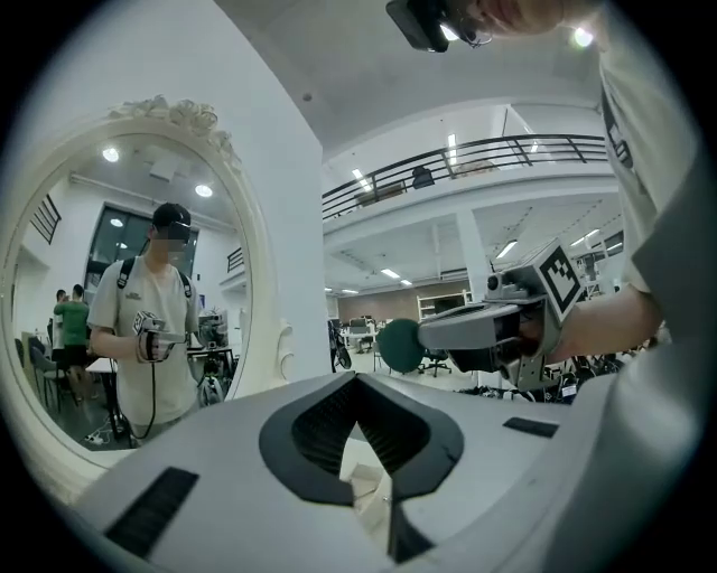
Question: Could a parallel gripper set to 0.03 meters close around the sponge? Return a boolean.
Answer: False

